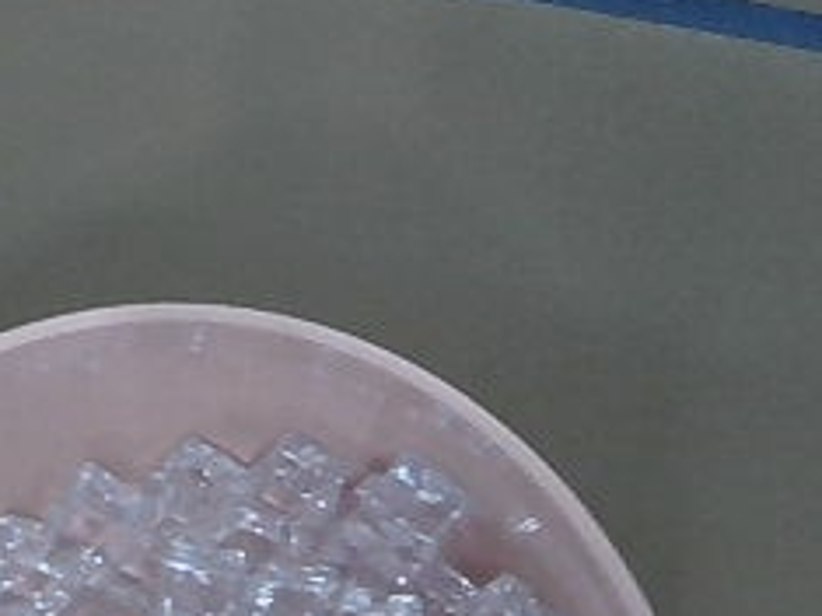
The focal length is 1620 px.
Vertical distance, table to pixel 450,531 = 40 mm
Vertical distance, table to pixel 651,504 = 0 mm
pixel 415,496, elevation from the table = 42 mm
